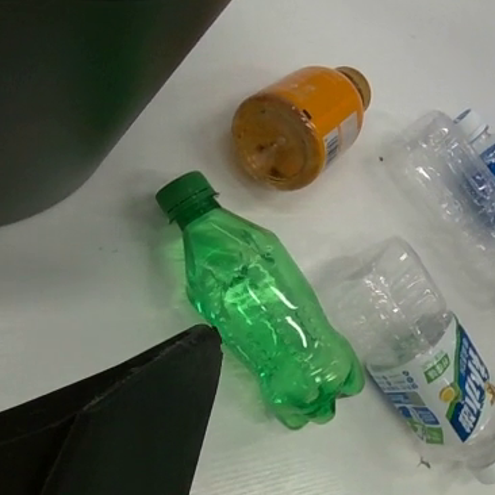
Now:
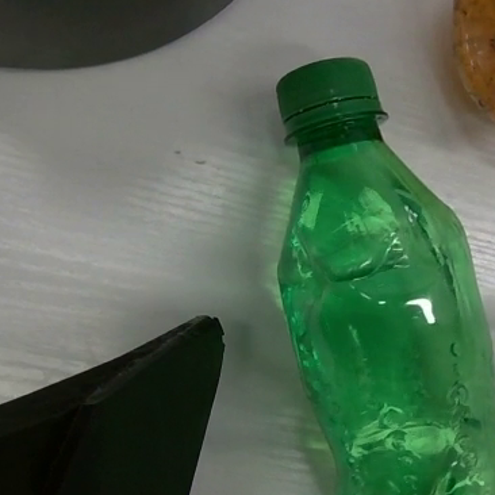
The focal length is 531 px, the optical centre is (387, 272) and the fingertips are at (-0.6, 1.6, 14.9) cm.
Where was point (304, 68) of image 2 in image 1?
[172, 182]
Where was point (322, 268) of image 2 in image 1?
[217, 280]
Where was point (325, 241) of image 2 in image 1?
[214, 267]
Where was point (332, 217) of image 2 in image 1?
[213, 253]
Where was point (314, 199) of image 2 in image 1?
[198, 248]
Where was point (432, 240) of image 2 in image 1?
[268, 249]
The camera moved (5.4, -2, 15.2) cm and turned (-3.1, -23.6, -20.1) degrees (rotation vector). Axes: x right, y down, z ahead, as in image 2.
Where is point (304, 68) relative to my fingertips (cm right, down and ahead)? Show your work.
Same point in image 1: (172, 182)
Lens distortion: small
With the camera's turn undone = (172, 182) rotated by (3.1, 23.6, 20.1) degrees = (442, 131)
Disparity in x = 442 − 304 = 138 px
Pixels from centre = 442 − 387 = 55 px
Depth = (focal length × move right − pixels from centre × move ahead) ÷ disparity = (531 × 5.4 − 55 × 15.2) ÷ 138 = (2867.4 − 836) ÷ 138 = 2031.4 ÷ 138 = 14.7 cm
Right of the camera = (x − centre x) × depth ÷ focal length = (304 − 387) × 14.7 ÷ 531 = -2.3 cm
Down from the camera = (y − centre y) × depth ÷ focal length = (68 − 272) × 14.7 ÷ 531 = -5.6 cm
From the fingertips = (right, down, depth) − fingertips = (-2.3, -5.6, 14.7) − (-0.6, 1.6, 14.9) = (-1.7, -7.2, -0.2) cm
Between the fingers? no
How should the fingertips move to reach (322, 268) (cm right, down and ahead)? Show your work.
Same point in image 1: (217, 280)
Lens distortion: small
With the camera's turn undone = (217, 280) rotated by (3.1, 23.6, 20.1) degrees = (449, 233)
Disparity in x = 449 − 322 = 127 px
Pixels from centre = 449 − 387 = 62 px
Depth = (focal length × move right − pixels from centre × move ahead) ÷ disparity = (531 × 5.4 − 62 × 15.2) ÷ 127 = (2867.4 − 942.4) ÷ 127 = 1925 ÷ 127 = 15.2 cm
Right of the camera = (x − centre x) × depth ÷ focal length = (322 − 387) × 15.2 ÷ 531 = -1.9 cm
Down from the camera = (y − centre y) × depth ÷ focal length = (268 − 272) × 15.2 ÷ 531 = -0.1 cm
From the fingertips = (right, down, depth) − fingertips = (-1.9, -0.1, 15.2) − (-0.6, 1.6, 14.9) = (-1.3, -1.7, 0.3) cm
Between the fingers? no
